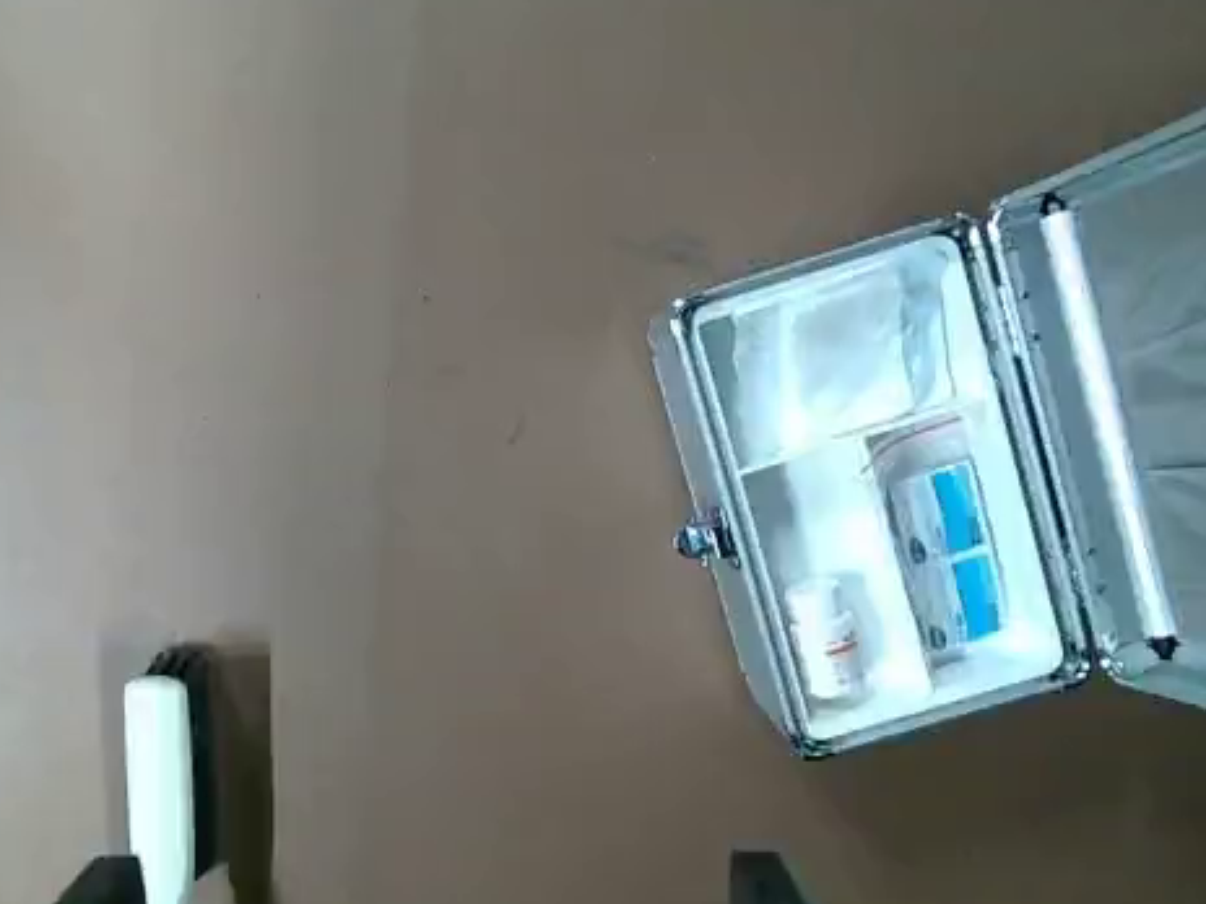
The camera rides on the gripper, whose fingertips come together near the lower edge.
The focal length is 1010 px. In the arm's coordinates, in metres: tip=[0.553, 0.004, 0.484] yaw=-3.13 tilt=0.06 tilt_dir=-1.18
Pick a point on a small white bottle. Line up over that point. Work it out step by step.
Small white bottle: pixel (820, 616)
Where the gripper would land: (507, 549)
Offset right in the image ≈ 0.164 m
Offset up in the image ≈ -0.025 m
Image right, in the arm's axes = (cos(yaw), sin(yaw)) = (cos(-3.13), sin(-3.13)) = (-1.000, -0.012)
Image up, in the arm's axes = (-sin(yaw), cos(yaw)) = (0.012, -1.000)
Move = offset right * image right + offset up * image up = 0.164 * (-1.000, -0.012) + (-0.025) * (0.012, -1.000) = (-0.164, 0.023) m
New position = tip + move = (0.553, 0.004) + (-0.164, 0.023) = (0.389, 0.027) m
Length of the move = sqrt((-0.164)^2 + 0.023^2) = 0.166 m
Lined up to begin with (within 0.02 m)? 0.166 >= 0.02, so no
